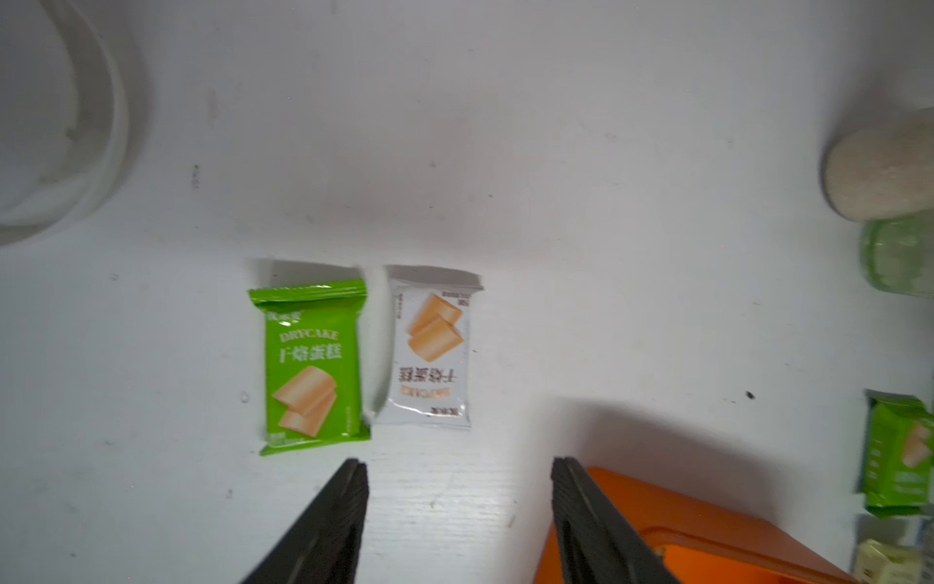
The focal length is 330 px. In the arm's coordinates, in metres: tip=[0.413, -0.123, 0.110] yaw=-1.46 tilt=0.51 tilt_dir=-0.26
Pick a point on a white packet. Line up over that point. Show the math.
White packet: pixel (426, 398)
Where the gripper would land: (431, 385)
Gap right in the image ≈ -0.003 m
Gap up in the image ≈ -0.007 m
Image right, in the arm's axes = (cos(yaw), sin(yaw)) = (cos(-1.46), sin(-1.46)) = (0.111, -0.994)
Image up, in the arm's axes = (-sin(yaw), cos(yaw)) = (0.994, 0.111)
Move = gap right × image right + gap up × image up = -0.003 × (0.111, -0.994) + (-0.007) × (0.994, 0.111) = (-0.007, 0.002) m
Target = tip + move = (0.413, -0.123) + (-0.007, 0.002) = (0.406, -0.121) m
Length of the move = √((-0.007)² + 0.002²) = 0.007 m
Lined up to begin with (within 0.02 m)? 0.007 < 0.02, so yes
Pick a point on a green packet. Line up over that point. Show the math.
Green packet: pixel (313, 363)
Where the gripper would land: (431, 385)
Gap right in the image ≈ -0.060 m
Gap up in the image ≈ 0.014 m
Image right, in the arm's axes = (cos(yaw), sin(yaw)) = (cos(-1.46), sin(-1.46)) = (0.111, -0.994)
Image up, in the arm's axes = (-sin(yaw), cos(yaw)) = (0.994, 0.111)
Move = gap right × image right + gap up × image up = -0.060 × (0.111, -0.994) + 0.014 × (0.994, 0.111) = (0.007, 0.061) m
Target = tip + move = (0.413, -0.123) + (0.007, 0.061) = (0.420, -0.062) m
Length of the move = √(0.007² + 0.061²) = 0.061 m
Lined up to begin with (within 0.02 m)? 0.061 ≥ 0.02, so no
